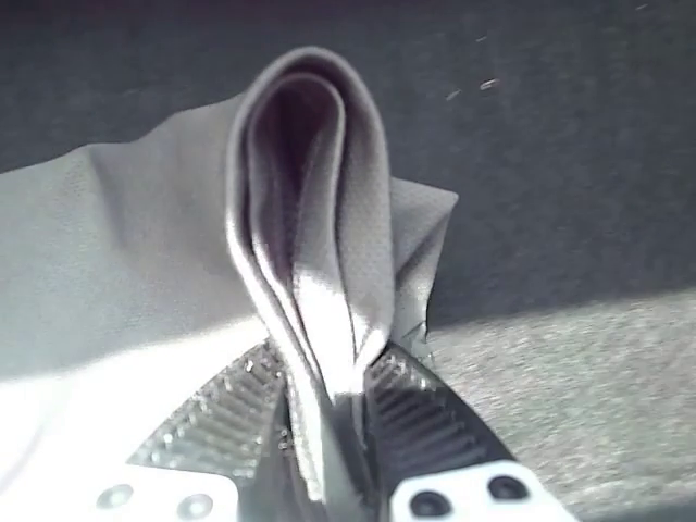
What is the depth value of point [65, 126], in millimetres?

170 millimetres

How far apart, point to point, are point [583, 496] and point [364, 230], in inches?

5.7 inches

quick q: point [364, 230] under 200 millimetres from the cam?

Yes

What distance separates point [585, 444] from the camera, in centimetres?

18.6 centimetres

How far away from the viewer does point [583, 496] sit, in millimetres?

186 millimetres

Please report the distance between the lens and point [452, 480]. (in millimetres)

73 millimetres

